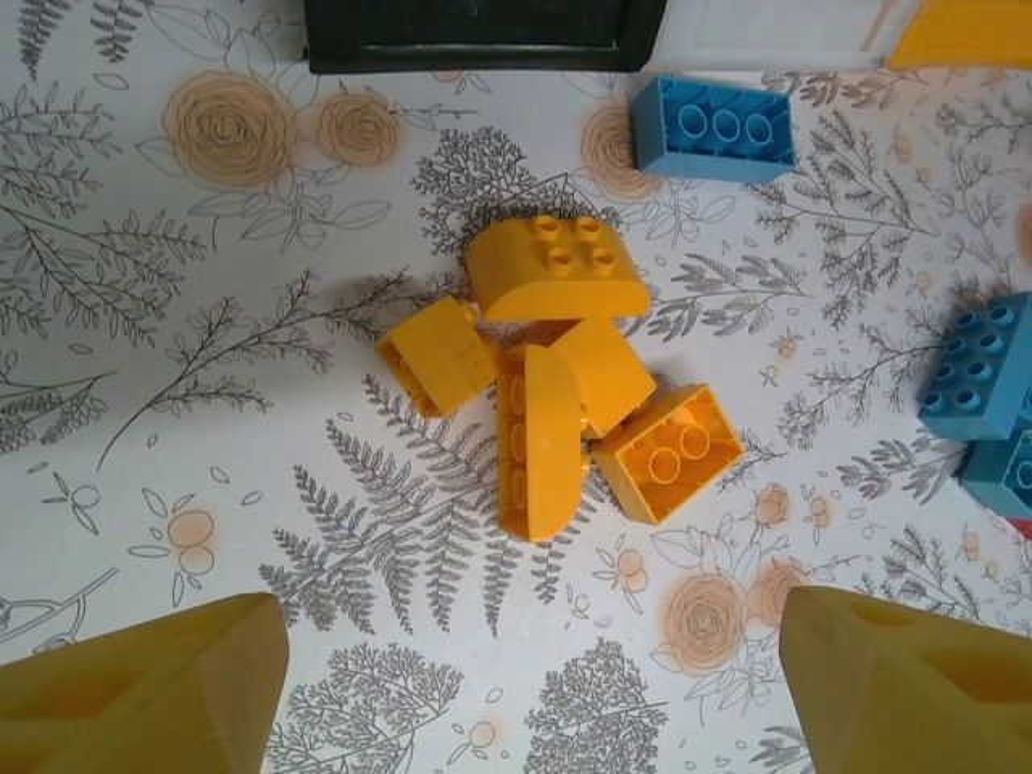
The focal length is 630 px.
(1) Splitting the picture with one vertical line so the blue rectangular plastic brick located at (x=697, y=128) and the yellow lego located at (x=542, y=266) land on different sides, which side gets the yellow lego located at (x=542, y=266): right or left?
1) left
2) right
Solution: 1)
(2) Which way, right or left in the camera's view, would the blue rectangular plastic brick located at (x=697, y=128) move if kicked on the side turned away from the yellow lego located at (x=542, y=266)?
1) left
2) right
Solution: 1)
